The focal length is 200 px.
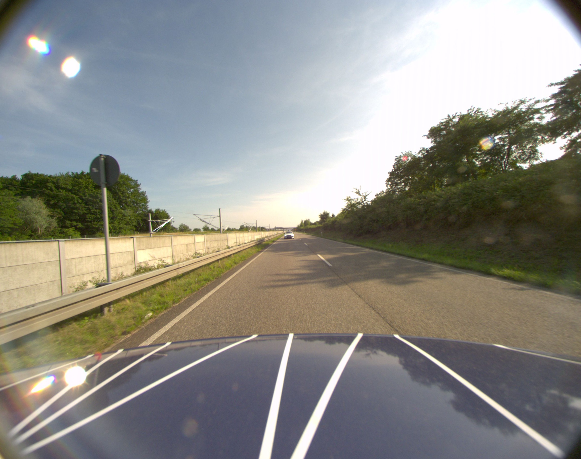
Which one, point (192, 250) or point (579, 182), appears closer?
point (579, 182)

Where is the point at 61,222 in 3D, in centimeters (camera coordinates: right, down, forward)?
(-5817, -242, 5152)

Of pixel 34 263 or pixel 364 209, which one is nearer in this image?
pixel 34 263

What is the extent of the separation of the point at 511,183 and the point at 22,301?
85.3ft

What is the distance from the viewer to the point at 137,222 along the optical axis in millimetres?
72147

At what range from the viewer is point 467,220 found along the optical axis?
1370 cm

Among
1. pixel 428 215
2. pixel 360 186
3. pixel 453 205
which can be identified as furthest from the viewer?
pixel 360 186

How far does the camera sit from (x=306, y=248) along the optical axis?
17816mm

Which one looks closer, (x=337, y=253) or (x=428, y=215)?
(x=337, y=253)

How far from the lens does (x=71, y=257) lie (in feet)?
36.9

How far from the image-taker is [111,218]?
61.5 meters

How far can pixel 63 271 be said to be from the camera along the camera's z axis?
10738mm

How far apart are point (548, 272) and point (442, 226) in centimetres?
1067

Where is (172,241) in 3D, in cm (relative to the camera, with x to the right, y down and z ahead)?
(-1216, 100, 2090)

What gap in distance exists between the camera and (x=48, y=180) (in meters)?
51.7

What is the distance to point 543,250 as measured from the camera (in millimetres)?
7880

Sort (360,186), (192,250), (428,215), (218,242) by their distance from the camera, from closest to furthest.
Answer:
(428,215)
(192,250)
(218,242)
(360,186)

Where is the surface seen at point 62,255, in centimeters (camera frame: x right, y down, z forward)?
(-1212, 124, 1080)

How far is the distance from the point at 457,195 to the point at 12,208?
71407mm

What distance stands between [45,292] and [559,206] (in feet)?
79.3

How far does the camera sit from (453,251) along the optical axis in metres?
11.2

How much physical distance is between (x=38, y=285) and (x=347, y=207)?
39116mm

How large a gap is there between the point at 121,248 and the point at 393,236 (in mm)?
23134
